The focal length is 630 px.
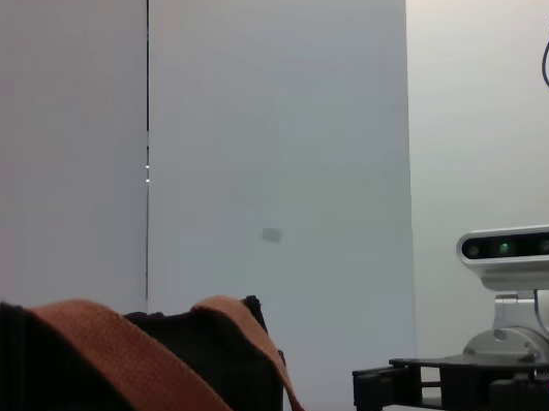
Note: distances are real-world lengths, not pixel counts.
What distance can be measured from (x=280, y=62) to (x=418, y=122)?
821 mm

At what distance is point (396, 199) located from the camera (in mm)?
897

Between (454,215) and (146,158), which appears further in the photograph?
(454,215)

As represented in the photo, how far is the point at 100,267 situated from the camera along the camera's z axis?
84.0 centimetres

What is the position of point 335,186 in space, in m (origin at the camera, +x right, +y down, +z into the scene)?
(0.088, -0.028, 0.910)

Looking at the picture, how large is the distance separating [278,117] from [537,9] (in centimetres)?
102.9

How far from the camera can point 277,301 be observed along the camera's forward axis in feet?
2.968

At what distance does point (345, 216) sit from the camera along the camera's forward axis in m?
0.905

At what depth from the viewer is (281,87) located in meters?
0.933

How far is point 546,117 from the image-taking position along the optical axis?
1.631 metres

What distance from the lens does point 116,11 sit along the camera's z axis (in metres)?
0.905

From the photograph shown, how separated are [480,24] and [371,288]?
3.418ft

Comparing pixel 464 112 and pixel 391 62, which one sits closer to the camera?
pixel 391 62

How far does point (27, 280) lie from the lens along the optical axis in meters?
0.719

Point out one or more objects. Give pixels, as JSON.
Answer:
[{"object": "bag", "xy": [104, 399]}]

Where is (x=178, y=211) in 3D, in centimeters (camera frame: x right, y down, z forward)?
(-14.3, 0.8, 93.4)

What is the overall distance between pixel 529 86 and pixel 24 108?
1.329 m
